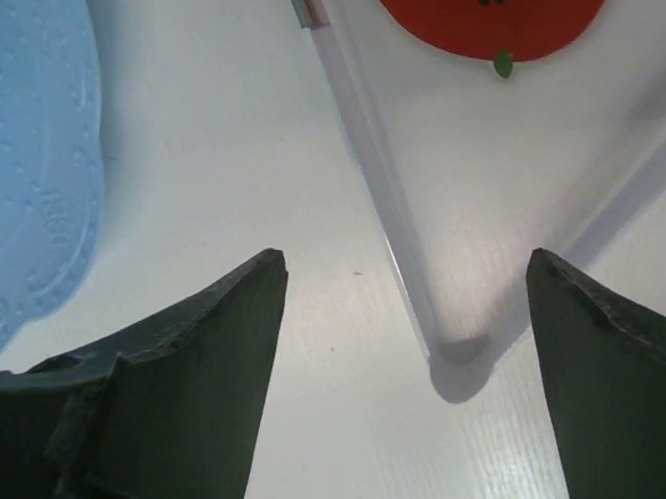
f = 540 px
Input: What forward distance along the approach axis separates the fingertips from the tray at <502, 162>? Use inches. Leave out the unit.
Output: 2.2
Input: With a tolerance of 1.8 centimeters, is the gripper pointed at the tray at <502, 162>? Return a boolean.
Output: False
